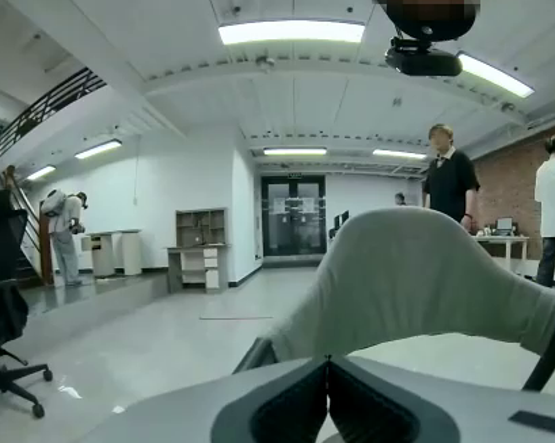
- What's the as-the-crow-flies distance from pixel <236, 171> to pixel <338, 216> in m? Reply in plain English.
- The straight-line distance between pixel <236, 171> and pixel <338, 216> is 2.36m.
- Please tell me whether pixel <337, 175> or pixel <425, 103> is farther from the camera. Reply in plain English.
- Given pixel <337, 175> and pixel <425, 103>, the farther one from the lens is pixel <337, 175>.
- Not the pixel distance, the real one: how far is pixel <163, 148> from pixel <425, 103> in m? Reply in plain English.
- The vector from pixel <163, 148> to pixel <425, 103> has a length of 4.49m.
